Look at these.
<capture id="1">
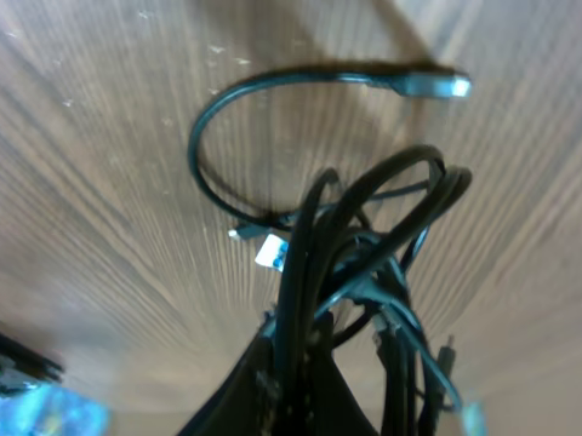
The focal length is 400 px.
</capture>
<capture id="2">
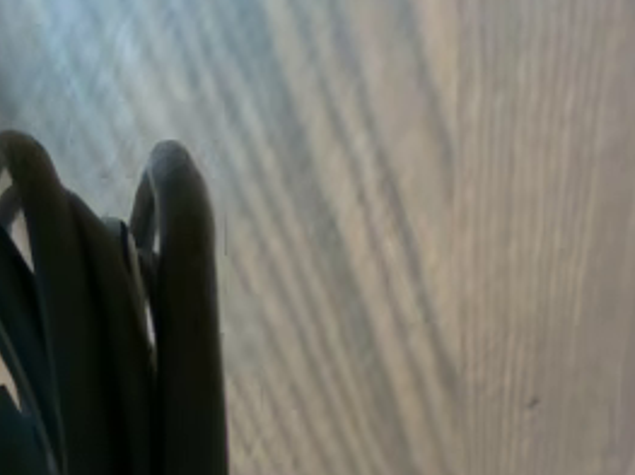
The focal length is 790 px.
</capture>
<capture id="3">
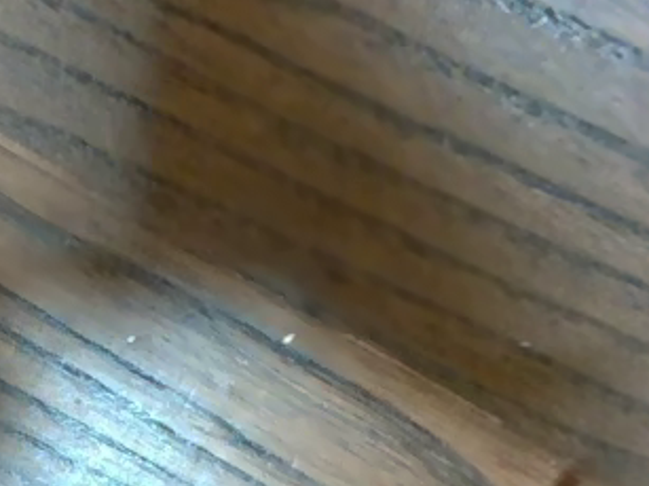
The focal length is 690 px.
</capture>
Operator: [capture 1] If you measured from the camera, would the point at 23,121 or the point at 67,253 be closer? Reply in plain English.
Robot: Should be the point at 23,121.
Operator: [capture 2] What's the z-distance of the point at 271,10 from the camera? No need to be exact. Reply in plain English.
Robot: The depth is 19 cm.
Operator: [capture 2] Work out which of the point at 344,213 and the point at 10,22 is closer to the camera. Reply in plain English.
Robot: The point at 10,22 sits closer.
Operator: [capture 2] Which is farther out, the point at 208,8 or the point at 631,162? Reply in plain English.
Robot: The point at 631,162 is farther.
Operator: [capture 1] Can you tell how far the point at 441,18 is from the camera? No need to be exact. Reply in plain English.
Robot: Its depth is about 14 cm.
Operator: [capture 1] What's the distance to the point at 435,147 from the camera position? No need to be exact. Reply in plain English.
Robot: 20 cm.
